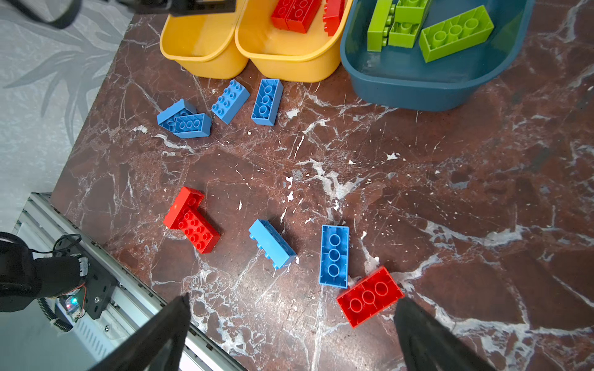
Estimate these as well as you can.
1. In standard image coordinates, where y grows downward, which of the red lego located at (376, 292) or the green lego located at (462, 31) has the smaller y value?
the green lego
2. To come at the blue brick located at (335, 235) from its side facing away from the gripper, should you approach it from its left or right, in the camera's view?
right
3. If the image were wrongly displayed as its mirror image, which way would one look from the red lego located at (376, 292) to find the blue lego located at (279, 251), left or right?
right
4. Along the image's horizontal, which way should someone push the blue lego located at (279, 251) to move it toward the red lego located at (376, 292), left or right?
right
